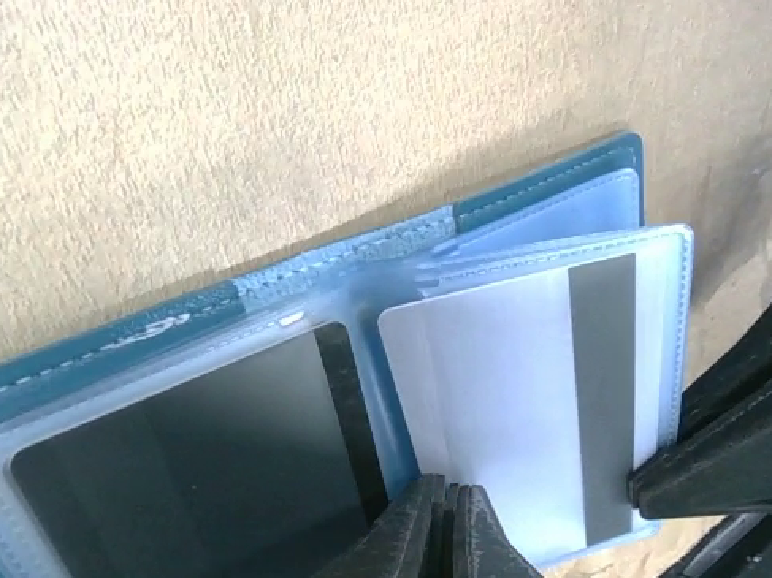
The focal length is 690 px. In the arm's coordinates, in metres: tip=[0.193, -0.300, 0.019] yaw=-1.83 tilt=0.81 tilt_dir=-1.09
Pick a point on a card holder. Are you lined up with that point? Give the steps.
Card holder: pixel (133, 477)
Where the gripper would land if lowered straight down: (422, 478)
Offset right in the image ≈ -0.059 m
Offset up in the image ≈ 0.021 m
Image right, in the arm's axes = (cos(yaw), sin(yaw)) = (cos(-1.83), sin(-1.83)) = (-0.256, -0.967)
Image up, in the arm's axes = (-sin(yaw), cos(yaw)) = (0.967, -0.256)
Move = offset right × image right + offset up × image up = -0.059 × (-0.256, -0.967) + 0.021 × (0.967, -0.256) = (0.035, 0.052) m
New position = tip + move = (0.193, -0.300) + (0.035, 0.052) = (0.228, -0.248) m
Distance to move = √(0.035² + 0.052²) = 0.063 m
Lined up (within 0.02 m)? 0.063 ≥ 0.02, so no
